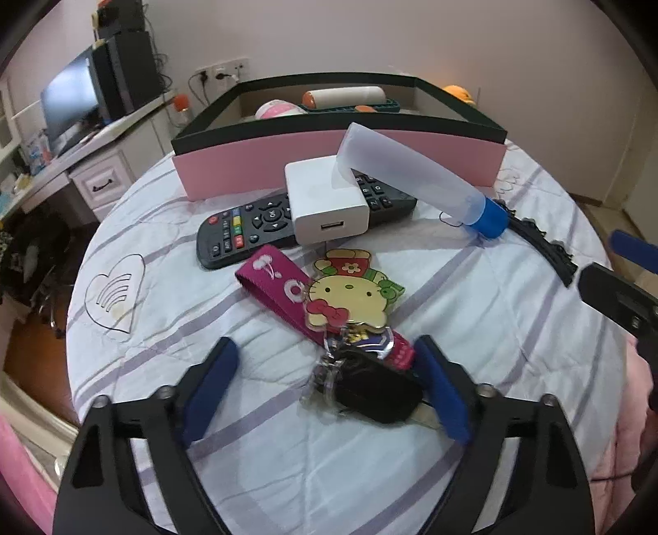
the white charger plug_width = 3.8 centimetres
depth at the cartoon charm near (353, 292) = 11.9 centimetres
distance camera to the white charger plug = 12.4 centimetres
